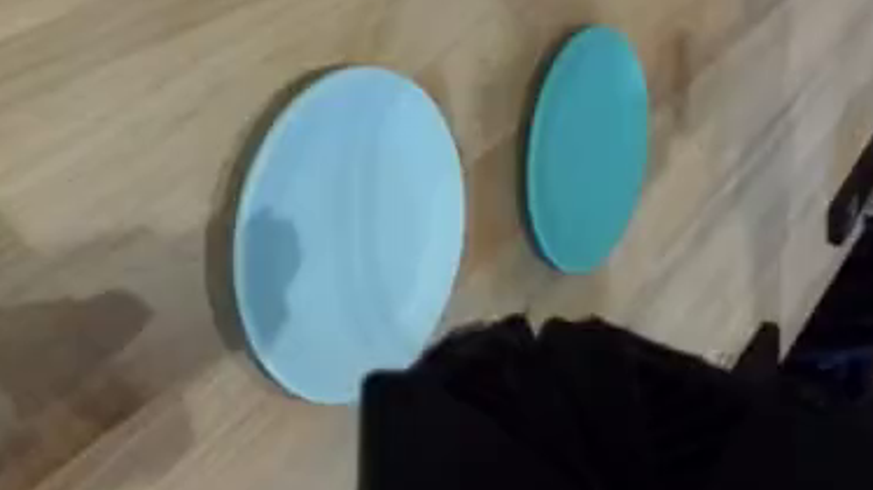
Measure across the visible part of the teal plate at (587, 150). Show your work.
Real size ≈ 11.6 cm
Edge pixels: (585, 26), (585, 271)
Size in pixels = 271 - 26 = 245 px
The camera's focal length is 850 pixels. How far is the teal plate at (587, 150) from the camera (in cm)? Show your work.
Depth = focal length · real size / size in pixels = 850 · 11.6 / 245 = 40.2 cm
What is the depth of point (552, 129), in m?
0.378
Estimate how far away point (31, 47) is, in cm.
20.3
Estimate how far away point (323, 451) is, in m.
0.307
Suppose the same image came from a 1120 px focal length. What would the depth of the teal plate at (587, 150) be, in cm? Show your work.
Depth = focal length · real size / size in pixels = 1120 · 11.6 / 245 = 53.0 cm
